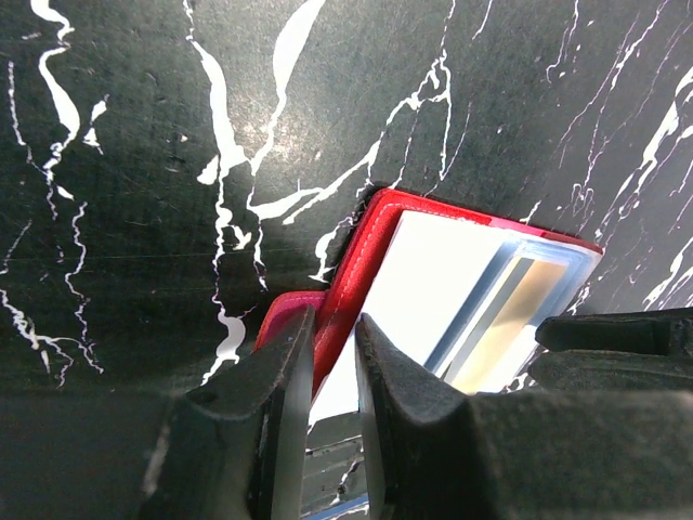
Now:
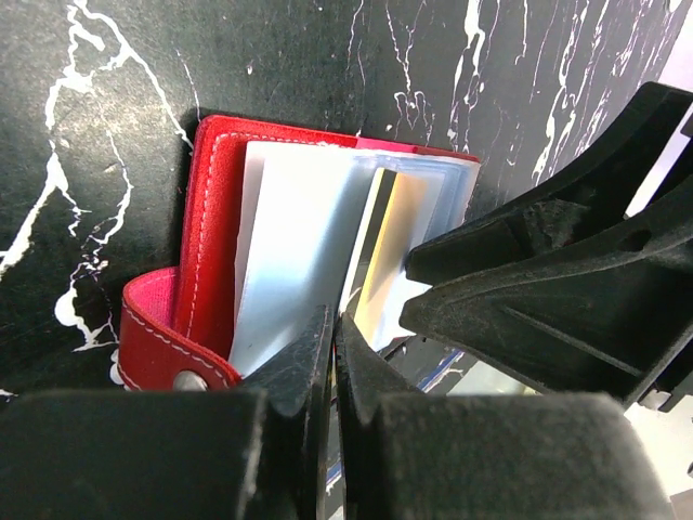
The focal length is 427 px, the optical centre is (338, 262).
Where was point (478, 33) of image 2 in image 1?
[652, 159]
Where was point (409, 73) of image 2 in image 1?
[591, 172]
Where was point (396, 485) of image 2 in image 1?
on the gripper
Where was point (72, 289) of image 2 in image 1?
[334, 232]
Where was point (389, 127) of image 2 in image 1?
[559, 208]
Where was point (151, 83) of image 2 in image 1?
[446, 118]
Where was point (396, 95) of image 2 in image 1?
[575, 185]
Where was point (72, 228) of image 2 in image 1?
[359, 191]
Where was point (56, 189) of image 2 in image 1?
[367, 162]
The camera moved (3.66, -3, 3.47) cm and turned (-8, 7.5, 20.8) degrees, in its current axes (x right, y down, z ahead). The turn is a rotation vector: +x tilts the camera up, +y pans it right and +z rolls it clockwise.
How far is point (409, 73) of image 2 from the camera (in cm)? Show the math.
Match in image 1: (591, 172)
Lens distortion: small
With the camera's turn undone = (591, 172) rotated by (8, -7.5, -20.8) degrees = (475, 41)
Disparity in x = 475 - 409 = 66 px
Pixels from centre = 475 - 338 = 137 px
Depth = (focal length × move right - pixels from centre × move ahead) / disparity = (427 × 3.66 - 137 × 3.47) / 66 = (1562.82 - 475.39) / 66 = 1087.43 / 66 = 16.5 cm
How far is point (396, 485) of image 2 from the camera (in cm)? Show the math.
Match in image 1: it moves with the camera, so can't triangulate
Estimated depth ≈ 3.0 cm
